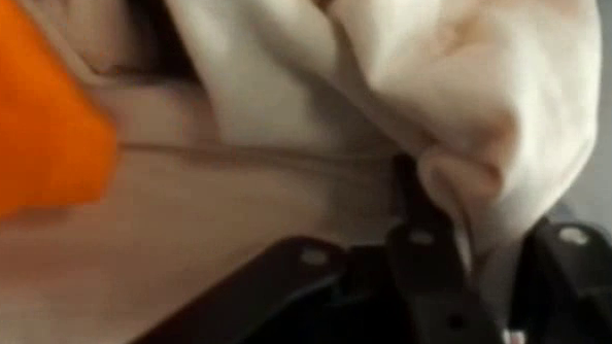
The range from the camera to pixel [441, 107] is 13 centimetres.
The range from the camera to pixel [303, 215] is 16 centimetres.
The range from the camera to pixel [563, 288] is 12 centimetres.
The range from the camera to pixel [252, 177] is 16 centimetres.
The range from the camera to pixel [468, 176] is 13 centimetres.
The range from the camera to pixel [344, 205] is 16 centimetres.
